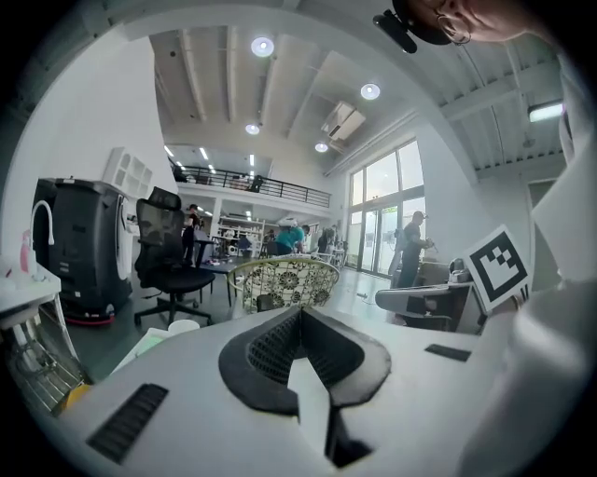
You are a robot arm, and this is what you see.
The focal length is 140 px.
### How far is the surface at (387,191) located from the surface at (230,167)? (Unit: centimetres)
About 613.9 cm.

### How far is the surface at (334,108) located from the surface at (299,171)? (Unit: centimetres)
About 299.7 cm.

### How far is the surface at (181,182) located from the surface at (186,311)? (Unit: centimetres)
About 589.6 cm.

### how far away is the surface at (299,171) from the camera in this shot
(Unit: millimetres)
About 6015 mm.

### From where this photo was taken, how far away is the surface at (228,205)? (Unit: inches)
About 210.9 in.

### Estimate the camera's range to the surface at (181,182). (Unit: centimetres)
About 437.6 cm.

